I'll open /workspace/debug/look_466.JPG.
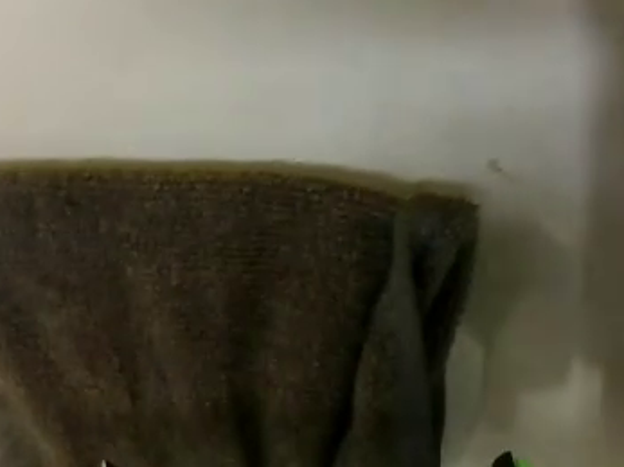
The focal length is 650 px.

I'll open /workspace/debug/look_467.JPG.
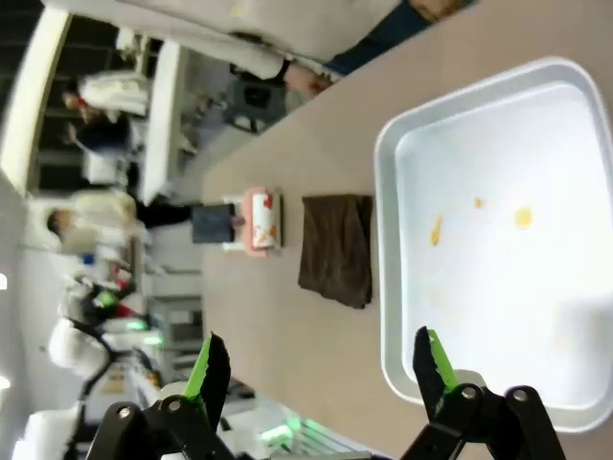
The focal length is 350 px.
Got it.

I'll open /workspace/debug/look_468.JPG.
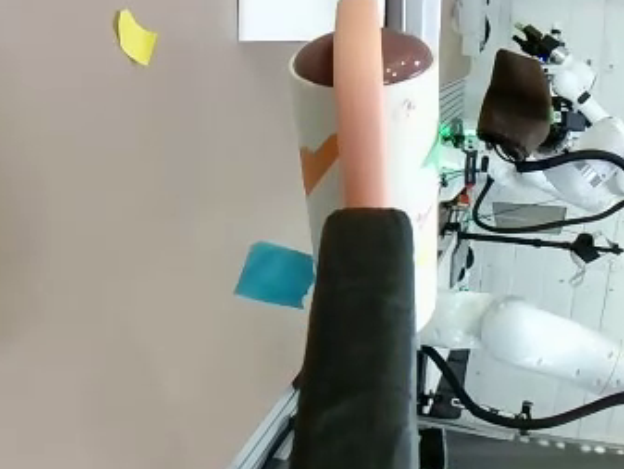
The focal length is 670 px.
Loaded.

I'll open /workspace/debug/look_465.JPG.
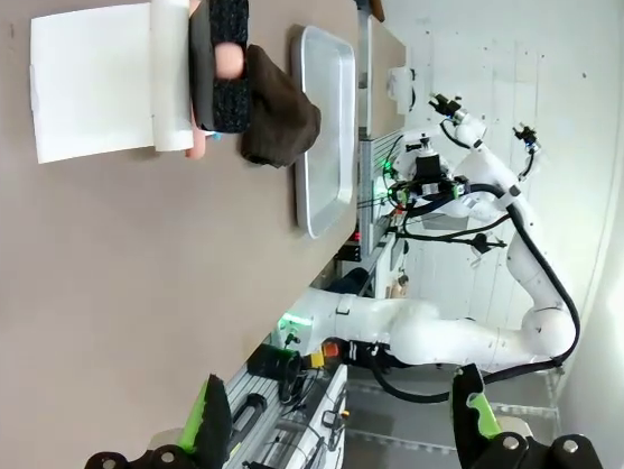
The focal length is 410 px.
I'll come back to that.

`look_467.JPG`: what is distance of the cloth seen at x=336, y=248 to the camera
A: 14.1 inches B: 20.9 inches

B

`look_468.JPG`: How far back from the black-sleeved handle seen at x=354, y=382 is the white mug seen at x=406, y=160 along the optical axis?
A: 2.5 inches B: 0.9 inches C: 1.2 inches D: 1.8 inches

A

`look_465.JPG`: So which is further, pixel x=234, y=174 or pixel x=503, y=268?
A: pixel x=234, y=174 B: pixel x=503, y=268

B

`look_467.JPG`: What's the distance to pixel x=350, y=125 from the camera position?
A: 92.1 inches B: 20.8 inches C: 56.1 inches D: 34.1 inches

B

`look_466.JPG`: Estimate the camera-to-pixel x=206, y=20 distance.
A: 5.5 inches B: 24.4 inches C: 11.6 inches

A

